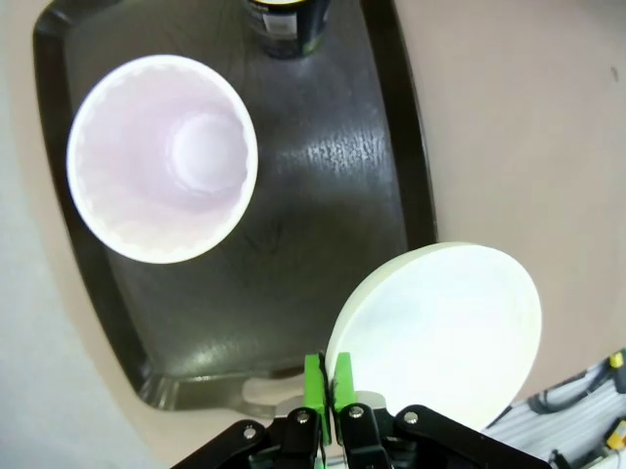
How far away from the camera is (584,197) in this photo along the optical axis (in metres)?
0.314

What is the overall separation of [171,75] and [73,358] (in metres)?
0.305

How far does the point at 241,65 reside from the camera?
0.771 ft

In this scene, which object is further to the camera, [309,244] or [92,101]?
[309,244]

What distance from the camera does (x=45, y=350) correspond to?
0.289m

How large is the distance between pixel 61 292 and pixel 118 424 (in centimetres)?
16.5

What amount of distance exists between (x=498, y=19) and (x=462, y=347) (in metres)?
0.286

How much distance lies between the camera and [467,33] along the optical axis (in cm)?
24.5

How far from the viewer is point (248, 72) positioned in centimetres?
23.7

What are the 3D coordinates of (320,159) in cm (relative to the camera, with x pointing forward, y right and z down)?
(26.4, 1.1, -6.3)

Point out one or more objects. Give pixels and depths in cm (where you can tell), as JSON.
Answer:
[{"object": "dark can", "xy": [288, 15]}, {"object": "tray", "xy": [324, 175], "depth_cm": 26.8}, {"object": "bowl", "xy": [446, 327], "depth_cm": 15.4}, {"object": "red cup", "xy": [161, 157]}]

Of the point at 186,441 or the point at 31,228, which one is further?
the point at 186,441

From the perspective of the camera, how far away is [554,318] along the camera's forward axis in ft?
1.175

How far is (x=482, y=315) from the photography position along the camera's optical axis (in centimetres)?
15.0

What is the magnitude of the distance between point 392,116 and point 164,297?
238mm

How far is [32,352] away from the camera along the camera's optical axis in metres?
0.288

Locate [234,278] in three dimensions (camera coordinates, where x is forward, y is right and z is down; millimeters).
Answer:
(285, -58, 30)

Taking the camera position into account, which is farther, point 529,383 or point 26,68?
point 529,383
